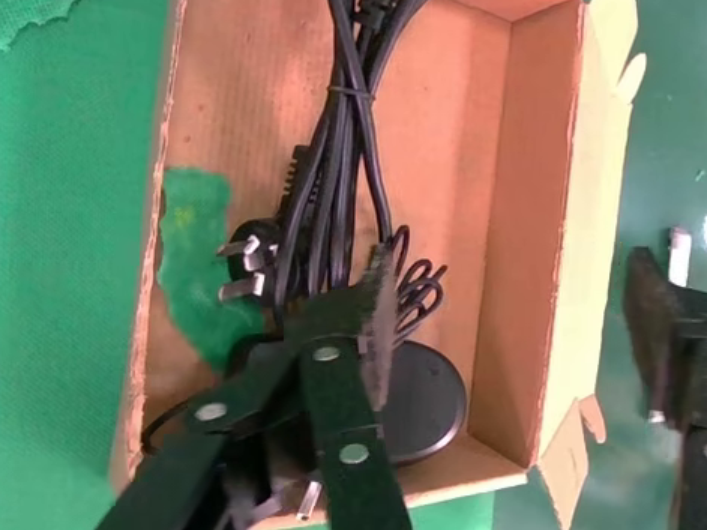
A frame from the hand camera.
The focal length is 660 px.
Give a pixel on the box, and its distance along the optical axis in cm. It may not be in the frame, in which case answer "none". (535, 182), 29.6 cm
